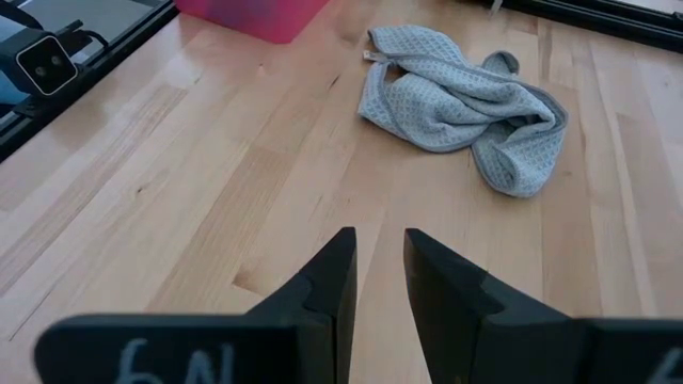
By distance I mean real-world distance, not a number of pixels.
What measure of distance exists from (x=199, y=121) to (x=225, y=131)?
1.22 inches

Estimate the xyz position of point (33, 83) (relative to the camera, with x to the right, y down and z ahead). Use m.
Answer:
(-0.280, -0.100, 0.313)

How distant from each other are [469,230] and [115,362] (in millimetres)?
299

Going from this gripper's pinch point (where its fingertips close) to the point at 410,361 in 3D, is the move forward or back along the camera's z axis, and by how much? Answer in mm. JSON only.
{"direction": "forward", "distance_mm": 129}

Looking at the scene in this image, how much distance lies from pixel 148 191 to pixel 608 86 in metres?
0.548

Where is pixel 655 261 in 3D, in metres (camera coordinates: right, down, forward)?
(0.275, 0.060, 0.302)

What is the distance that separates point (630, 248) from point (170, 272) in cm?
38.8

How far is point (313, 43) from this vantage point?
43.7cm

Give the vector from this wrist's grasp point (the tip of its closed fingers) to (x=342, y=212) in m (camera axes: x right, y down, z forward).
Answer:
(-0.010, -0.002, 0.190)

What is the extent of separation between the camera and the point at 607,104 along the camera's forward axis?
1.392 ft

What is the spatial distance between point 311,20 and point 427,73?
0.604 feet

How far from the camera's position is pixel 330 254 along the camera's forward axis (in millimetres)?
86

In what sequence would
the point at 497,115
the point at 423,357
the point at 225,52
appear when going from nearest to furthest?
1. the point at 423,357
2. the point at 497,115
3. the point at 225,52

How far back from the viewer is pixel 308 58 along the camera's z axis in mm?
417

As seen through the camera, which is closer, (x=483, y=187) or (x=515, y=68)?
(x=483, y=187)

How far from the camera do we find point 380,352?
0.785 feet

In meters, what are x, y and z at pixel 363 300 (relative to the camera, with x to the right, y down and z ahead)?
(0.016, 0.079, 0.259)

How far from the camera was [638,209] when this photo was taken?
334mm

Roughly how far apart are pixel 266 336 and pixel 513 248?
0.306 m

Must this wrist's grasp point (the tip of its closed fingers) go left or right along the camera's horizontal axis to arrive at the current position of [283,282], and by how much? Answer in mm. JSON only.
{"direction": "left", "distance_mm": 54}

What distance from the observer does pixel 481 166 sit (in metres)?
0.340

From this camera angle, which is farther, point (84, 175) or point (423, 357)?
point (84, 175)

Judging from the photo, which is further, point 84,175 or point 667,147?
point 667,147

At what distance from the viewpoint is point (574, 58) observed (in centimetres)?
47.5

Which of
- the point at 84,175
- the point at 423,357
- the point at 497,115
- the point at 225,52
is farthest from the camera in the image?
the point at 225,52

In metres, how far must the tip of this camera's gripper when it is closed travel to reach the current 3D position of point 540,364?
0.067

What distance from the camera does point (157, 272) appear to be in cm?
25.5
